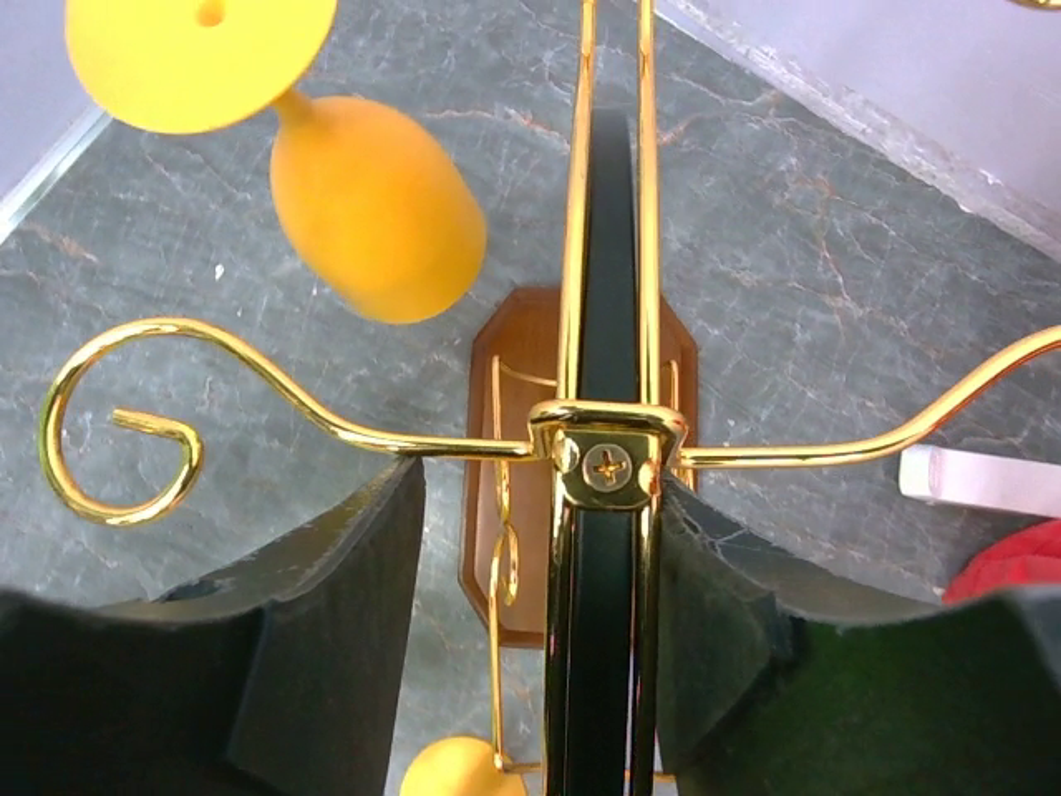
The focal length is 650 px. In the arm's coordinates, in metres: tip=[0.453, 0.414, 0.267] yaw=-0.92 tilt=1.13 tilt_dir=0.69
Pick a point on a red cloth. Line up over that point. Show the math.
Red cloth: at (1025, 556)
Spot straight below the gripper: (556, 525)
Gap right in the picture ~ 0.237 m
Gap up in the picture ~ -0.019 m
Picture right, in the arm's axes = (cos(yaw), sin(yaw)) = (cos(-0.92), sin(-0.92)) = (0.606, -0.796)
Picture up, in the arm's axes = (-sin(yaw), cos(yaw)) = (0.796, 0.606)
Move = gap right * picture right + gap up * picture up = 0.237 * (0.606, -0.796) + (-0.019) * (0.796, 0.606) = (0.128, -0.200) m
Goal = tip + move = (0.453, 0.414) + (0.128, -0.200) = (0.581, 0.214) m
Length of the move = sqrt(0.128**2 + (-0.200)**2) = 0.237 m
Already lined up (within 0.02 m)? 0.237 >= 0.02, so no
